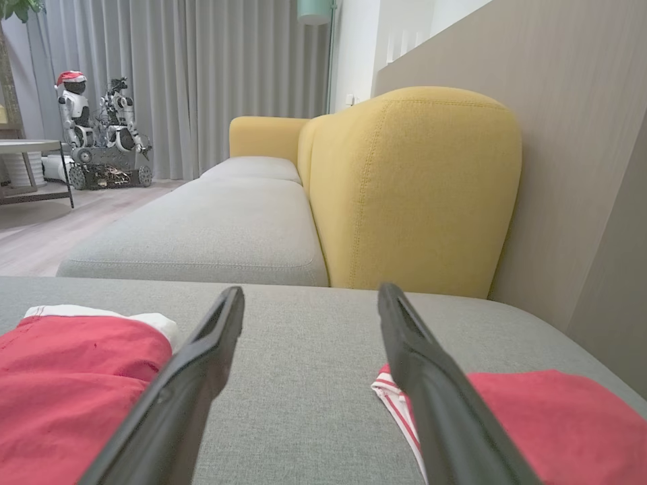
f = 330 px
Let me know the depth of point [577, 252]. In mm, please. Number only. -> 508
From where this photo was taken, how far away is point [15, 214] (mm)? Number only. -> 2021
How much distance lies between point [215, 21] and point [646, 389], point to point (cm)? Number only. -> 394.5
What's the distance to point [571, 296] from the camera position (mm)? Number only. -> 512
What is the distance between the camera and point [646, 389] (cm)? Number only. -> 57.9
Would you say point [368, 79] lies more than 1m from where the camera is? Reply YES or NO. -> YES
